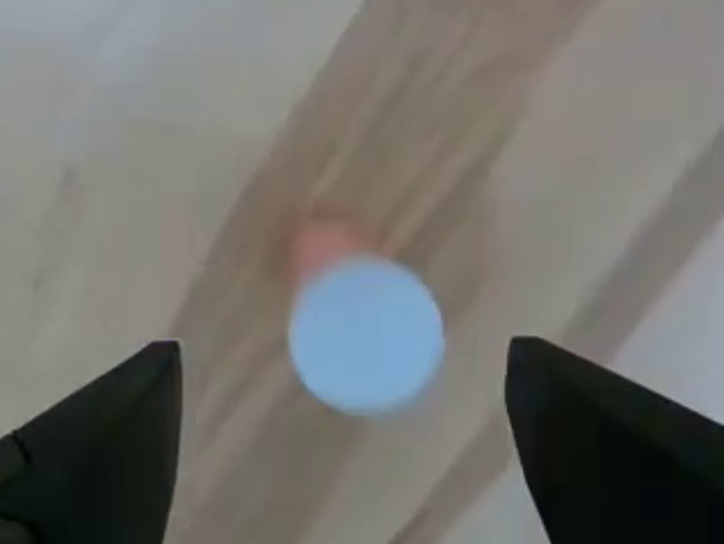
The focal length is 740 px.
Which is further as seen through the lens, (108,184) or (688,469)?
(108,184)

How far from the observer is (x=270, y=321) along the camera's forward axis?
187 mm

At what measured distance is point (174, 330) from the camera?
0.183 meters

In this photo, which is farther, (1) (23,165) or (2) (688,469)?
(1) (23,165)

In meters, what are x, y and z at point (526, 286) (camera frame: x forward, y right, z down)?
(0.195, 0.041, 0.004)

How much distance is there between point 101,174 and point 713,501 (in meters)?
0.146

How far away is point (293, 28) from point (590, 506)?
12.5 centimetres

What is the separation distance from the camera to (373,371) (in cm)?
12.7

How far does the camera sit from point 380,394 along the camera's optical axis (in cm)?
12.7

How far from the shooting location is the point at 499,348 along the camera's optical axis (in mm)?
198

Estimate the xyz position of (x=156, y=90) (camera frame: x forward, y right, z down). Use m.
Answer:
(0.169, -0.049, -0.043)

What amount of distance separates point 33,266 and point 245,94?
0.067 meters

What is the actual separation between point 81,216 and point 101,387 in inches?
3.90

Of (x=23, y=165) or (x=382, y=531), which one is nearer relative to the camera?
(x=23, y=165)

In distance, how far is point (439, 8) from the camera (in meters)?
0.175

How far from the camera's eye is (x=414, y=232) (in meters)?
0.187

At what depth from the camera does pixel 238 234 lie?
18.0cm

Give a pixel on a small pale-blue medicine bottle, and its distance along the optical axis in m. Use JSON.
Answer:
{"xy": [366, 334], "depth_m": 0.127}
